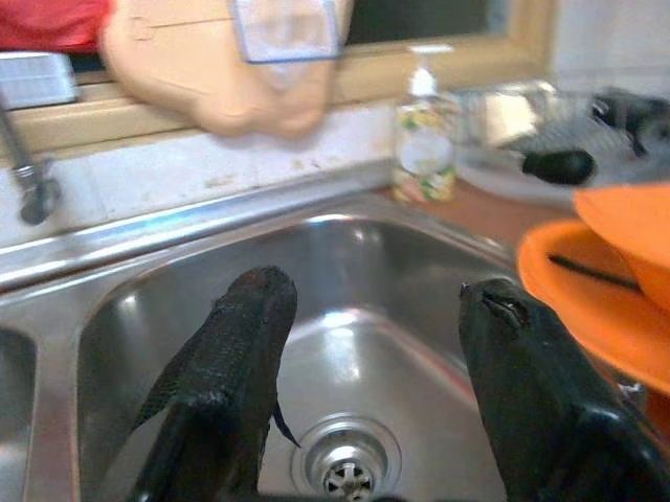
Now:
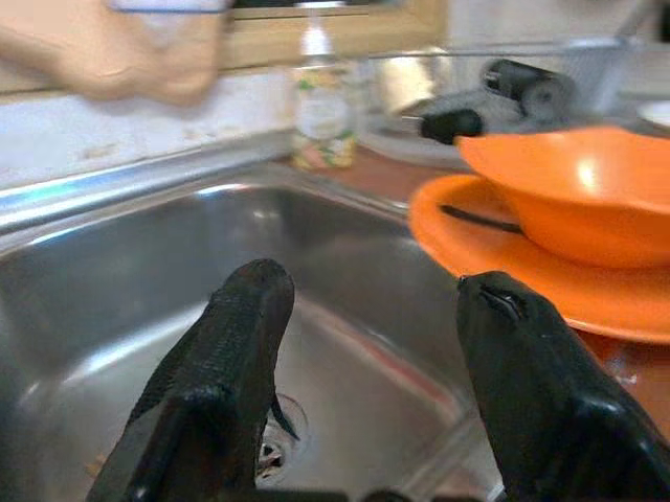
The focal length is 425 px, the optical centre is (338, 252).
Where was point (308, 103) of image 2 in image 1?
[411, 140]
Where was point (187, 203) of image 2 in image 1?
[293, 231]
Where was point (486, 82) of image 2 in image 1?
[594, 112]
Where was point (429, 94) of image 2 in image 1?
[531, 127]
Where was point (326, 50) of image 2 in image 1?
[432, 91]
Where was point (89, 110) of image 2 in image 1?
[215, 145]
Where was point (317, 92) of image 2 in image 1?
[421, 130]
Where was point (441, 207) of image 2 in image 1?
[549, 257]
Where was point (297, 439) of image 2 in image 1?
[389, 466]
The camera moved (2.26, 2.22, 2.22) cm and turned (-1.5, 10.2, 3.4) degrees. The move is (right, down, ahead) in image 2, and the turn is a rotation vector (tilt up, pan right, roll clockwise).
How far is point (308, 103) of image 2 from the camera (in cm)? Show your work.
Match in image 1: (411, 140)
Lens distortion: small
Corrected for the turn = (411, 140) rotated by (1.5, -10.2, -3.4) degrees = (328, 128)
Parallax in y = 128 - 103 = 25 px
Pixels from centre = 128 - 252 = -124 px
Depth = (focal length * move down - pixels from centre * move ahead) / parallax = (425 * 2.22 - (-124) * 2.22) / 25 = (943.5 - (-275.28)) / 25 = 1218.78 / 25 = 48.8 cm
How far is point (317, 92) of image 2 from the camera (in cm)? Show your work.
Match in image 1: (421, 130)
Lens distortion: small
Corrected for the turn = (421, 130) rotated by (1.5, -10.2, -3.4) degrees = (337, 118)
Parallax in y = 118 - 92 = 26 px
Pixels from centre = 118 - 252 = -134 px
Depth = (focal length * move down - pixels from centre * move ahead) / parallax = (425 * 2.22 - (-134) * 2.22) / 26 = (943.5 - (-297.48)) / 26 = 1240.98 / 26 = 47.7 cm
